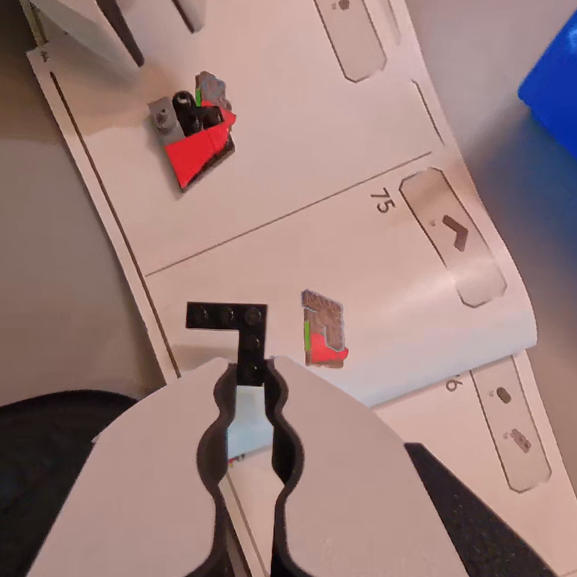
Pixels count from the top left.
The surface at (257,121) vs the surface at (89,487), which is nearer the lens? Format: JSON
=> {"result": "surface at (89,487)"}
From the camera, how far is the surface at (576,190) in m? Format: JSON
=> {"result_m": 0.205}
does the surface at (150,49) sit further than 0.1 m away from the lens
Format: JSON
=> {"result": true}
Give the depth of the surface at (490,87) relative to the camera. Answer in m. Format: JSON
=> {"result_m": 0.210}
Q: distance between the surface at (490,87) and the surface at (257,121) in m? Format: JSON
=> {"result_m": 0.089}
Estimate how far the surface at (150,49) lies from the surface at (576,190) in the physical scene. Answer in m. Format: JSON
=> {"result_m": 0.168}
